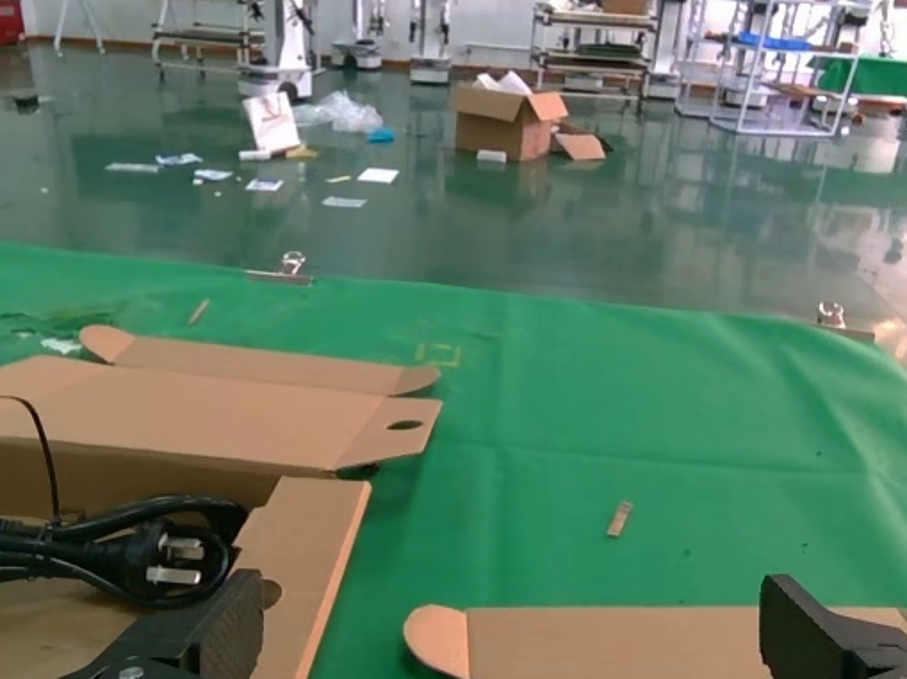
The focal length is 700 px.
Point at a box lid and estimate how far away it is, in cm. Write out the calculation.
Position in the image: (120, 348)
Edge pixels: (83, 342), (430, 386)
Apparent span = √((430 - 83)² + (386 - 342)²) = 350 px
True span ≈ 29.4 cm
Depth = focal length · true span / apparent span = 700 · 29.4 / 350 = 58.8 cm
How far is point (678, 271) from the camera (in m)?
2.88
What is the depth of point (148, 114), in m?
4.55
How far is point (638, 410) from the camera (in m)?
0.56
